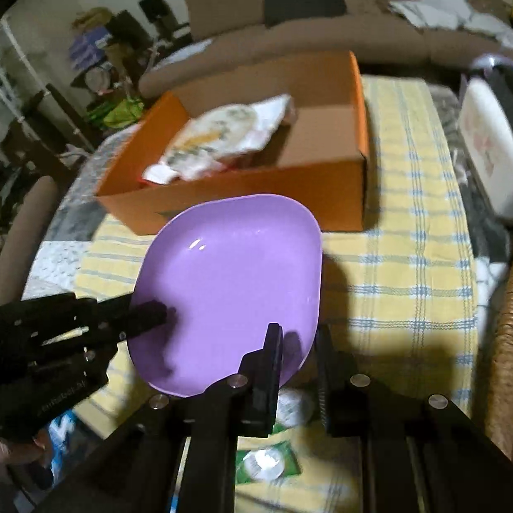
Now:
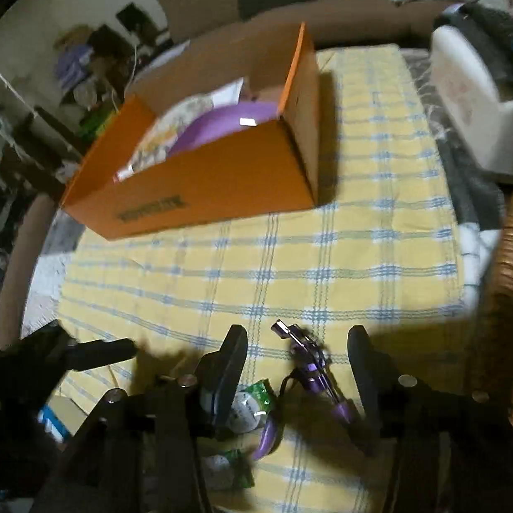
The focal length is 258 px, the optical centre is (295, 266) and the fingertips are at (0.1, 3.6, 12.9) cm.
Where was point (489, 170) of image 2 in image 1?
[501, 215]
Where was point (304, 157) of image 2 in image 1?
[366, 191]
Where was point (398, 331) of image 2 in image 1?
[428, 339]
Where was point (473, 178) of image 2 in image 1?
[487, 220]
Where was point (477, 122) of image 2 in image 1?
[497, 176]
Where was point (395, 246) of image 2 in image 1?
[426, 271]
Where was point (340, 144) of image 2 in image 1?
[381, 177]
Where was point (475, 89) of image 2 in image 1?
[500, 149]
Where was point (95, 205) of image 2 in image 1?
[134, 201]
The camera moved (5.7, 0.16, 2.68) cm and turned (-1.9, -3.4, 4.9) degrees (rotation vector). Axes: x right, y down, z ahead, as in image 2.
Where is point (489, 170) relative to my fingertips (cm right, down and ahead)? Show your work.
Same point in image 1: (501, 215)
Lens distortion: too large to triangulate
Depth ≈ 15.2 cm
Right of the camera ≈ 15.6 cm
Down from the camera ≈ -7.7 cm
Offset = (right, down, depth) − fingertips = (15.6, -7.7, 15.2) − (0.1, 3.6, 12.9) = (15.5, -11.3, 2.3) cm
Would closing now pinch that exact spot? no
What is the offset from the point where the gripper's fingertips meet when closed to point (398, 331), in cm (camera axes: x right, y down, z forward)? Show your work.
Same point in image 1: (428, 339)
Lens distortion: too large to triangulate
Depth ≈ 15.0 cm
Right of the camera ≈ 6.6 cm
Down from the camera ≈ 4.1 cm
Offset = (right, down, depth) − fingertips = (6.6, 4.1, 15.0) − (0.1, 3.6, 12.9) = (6.5, 0.5, 2.1) cm
Would closing now pinch that exact spot? no
